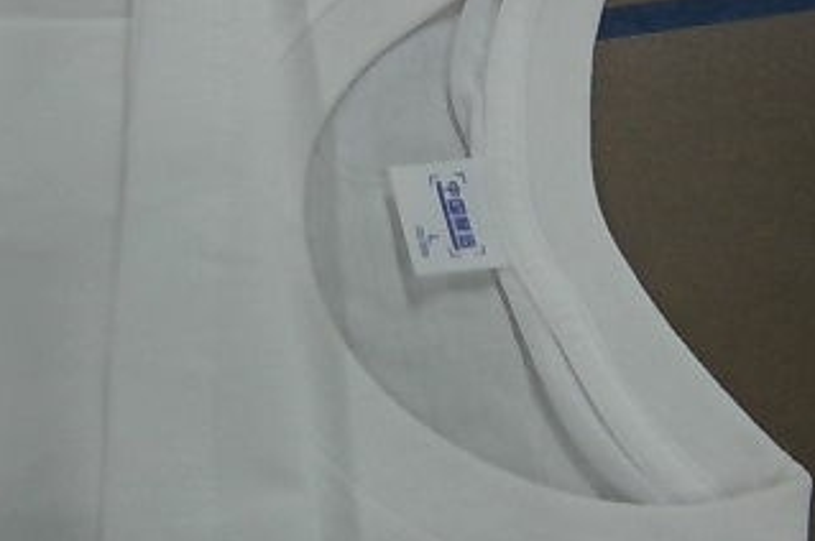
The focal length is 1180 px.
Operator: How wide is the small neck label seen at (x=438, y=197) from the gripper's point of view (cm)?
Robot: Approx. 2.1 cm
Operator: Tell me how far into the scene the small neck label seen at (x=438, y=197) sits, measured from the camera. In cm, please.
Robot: Approx. 29.2 cm
